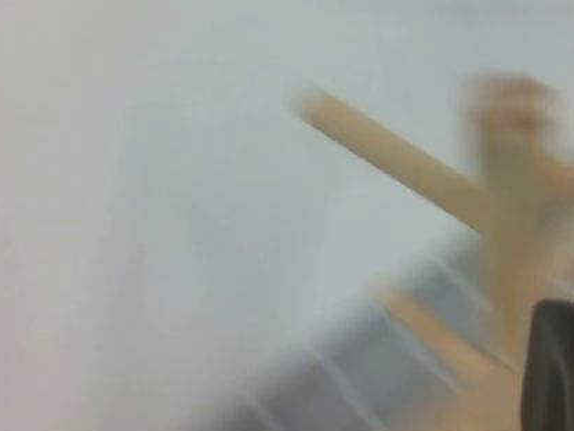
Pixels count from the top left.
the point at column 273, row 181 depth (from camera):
44.9cm
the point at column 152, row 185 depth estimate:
40.5cm
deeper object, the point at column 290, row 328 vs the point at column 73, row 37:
the point at column 290, row 328
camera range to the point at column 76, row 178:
37.9cm
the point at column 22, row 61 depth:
33.4cm
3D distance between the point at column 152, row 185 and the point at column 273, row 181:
7.3cm
